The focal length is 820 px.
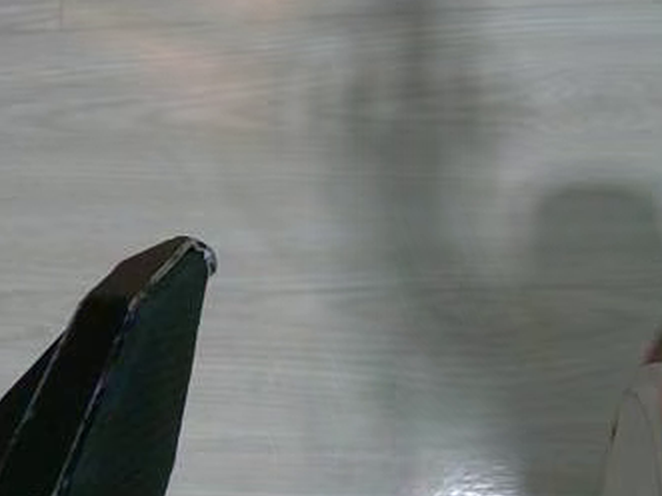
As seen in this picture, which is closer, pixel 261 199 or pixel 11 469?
pixel 11 469

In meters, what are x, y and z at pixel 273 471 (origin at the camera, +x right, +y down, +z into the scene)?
(-0.036, 0.139, 0.534)

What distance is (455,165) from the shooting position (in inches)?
20.43

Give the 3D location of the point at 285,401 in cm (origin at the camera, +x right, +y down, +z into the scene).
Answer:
(-2.9, 9.6, 53.6)

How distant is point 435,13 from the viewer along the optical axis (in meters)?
0.53

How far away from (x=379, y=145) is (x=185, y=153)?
0.441ft

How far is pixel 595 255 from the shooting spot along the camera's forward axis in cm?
50.1

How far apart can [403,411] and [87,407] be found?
456 mm

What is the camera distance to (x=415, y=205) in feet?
1.72

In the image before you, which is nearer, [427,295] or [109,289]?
[109,289]

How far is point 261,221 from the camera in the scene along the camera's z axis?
0.55 meters

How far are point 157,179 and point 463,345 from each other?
23.4 centimetres

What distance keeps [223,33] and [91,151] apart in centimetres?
12.3

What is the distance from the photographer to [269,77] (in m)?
0.55

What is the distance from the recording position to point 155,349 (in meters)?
0.09

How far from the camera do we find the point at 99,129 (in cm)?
57.7

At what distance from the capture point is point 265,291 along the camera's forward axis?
545mm

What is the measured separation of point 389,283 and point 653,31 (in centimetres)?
23.5

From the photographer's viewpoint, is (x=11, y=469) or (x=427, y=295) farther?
(x=427, y=295)

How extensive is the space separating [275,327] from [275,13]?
0.699ft

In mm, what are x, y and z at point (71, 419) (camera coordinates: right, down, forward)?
(-23, 15, 76)
